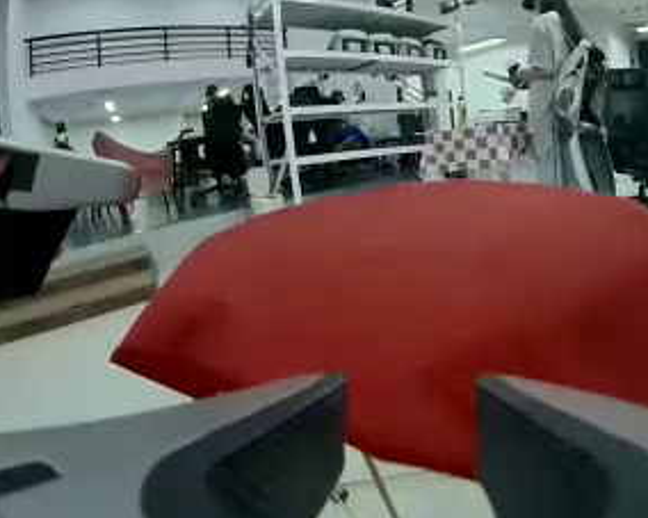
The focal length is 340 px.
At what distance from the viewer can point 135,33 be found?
6.031 meters

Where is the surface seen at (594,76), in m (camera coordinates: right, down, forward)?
(1.348, -0.904, 1.238)

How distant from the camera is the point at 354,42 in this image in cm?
252.9

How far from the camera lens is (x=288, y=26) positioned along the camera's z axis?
102.27 inches

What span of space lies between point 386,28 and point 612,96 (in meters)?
2.200

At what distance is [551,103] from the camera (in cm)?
136.5

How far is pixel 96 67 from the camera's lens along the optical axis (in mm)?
6008

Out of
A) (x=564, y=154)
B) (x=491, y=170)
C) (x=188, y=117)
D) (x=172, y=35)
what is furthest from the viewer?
(x=188, y=117)

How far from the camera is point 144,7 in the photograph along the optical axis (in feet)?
18.947

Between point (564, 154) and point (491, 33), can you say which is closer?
point (564, 154)

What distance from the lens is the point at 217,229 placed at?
2893 millimetres

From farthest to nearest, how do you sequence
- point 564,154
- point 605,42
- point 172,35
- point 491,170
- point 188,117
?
point 188,117, point 172,35, point 605,42, point 491,170, point 564,154

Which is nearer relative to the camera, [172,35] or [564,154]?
[564,154]

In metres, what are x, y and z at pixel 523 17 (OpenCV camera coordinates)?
(2.885, -3.611, 3.780)

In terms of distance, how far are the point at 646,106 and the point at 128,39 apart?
27.988 ft

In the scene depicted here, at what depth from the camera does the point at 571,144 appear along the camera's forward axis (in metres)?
1.388

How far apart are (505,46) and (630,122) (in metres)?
3.358

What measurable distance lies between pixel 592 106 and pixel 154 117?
8.419 m

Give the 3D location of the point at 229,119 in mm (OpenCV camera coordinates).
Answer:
(-1104, -1513, 3685)

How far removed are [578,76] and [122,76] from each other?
26.087 feet

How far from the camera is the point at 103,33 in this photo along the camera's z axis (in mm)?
5669

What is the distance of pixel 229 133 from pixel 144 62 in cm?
456.2

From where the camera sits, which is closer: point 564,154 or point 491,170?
point 564,154
